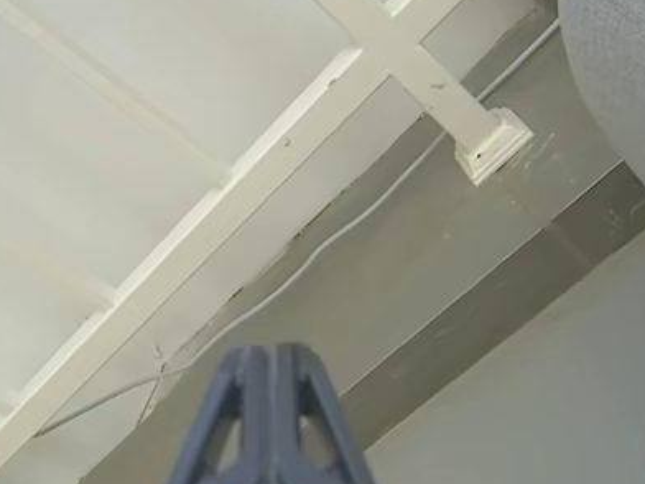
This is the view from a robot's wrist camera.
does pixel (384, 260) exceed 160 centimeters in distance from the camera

no

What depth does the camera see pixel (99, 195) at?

Close to 105.3 centimeters.

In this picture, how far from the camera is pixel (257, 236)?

It's roughly 108.8 centimeters from the lens.

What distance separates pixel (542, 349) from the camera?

Pixel (542, 349) sits about 73.6 centimeters away.

